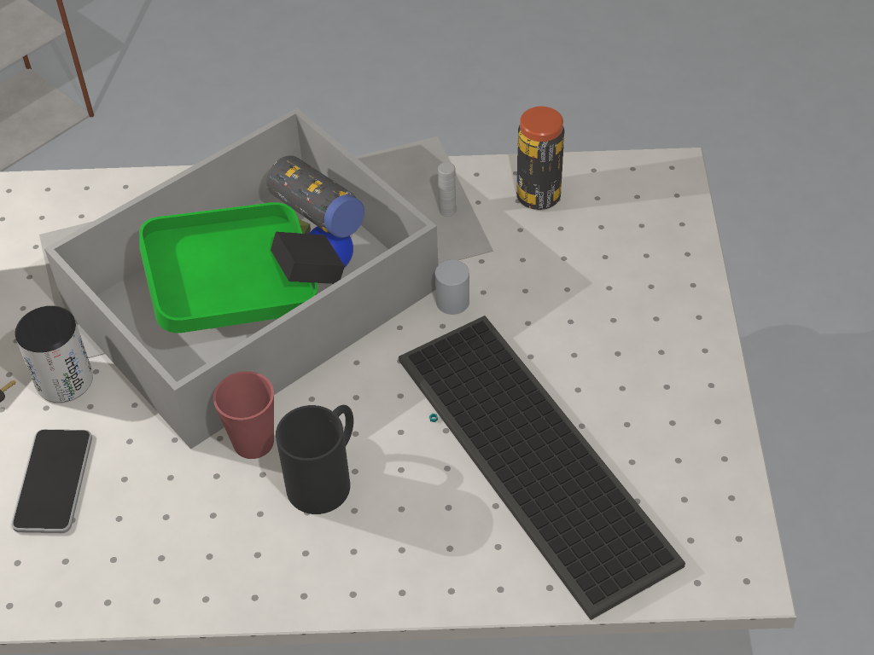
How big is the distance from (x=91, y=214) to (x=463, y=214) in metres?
0.525

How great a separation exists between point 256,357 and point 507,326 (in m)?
0.343

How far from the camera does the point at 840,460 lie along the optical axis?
105.22 inches

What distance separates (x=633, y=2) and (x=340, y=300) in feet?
6.521

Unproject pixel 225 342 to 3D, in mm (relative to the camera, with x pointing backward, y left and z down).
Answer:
(-1886, 275, 19)

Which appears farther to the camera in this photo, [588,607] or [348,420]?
[348,420]

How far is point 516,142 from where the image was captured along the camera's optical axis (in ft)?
10.617

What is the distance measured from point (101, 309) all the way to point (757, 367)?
1472 millimetres

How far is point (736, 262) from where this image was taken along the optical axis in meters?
2.990

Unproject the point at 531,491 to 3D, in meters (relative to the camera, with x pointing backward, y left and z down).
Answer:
(-1.712, -0.112, 0.194)

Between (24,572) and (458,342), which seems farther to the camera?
(458,342)

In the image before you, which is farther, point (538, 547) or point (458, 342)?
point (458, 342)

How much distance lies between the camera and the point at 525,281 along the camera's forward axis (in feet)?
6.384

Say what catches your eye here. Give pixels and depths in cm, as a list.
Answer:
- tray (219,267): 184.6 cm
- mug (321,473): 165.7 cm

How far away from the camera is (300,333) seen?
179.0 centimetres

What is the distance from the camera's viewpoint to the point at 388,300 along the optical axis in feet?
6.162

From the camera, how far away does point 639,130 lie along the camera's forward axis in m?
3.250

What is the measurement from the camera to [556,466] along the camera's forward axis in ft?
5.688
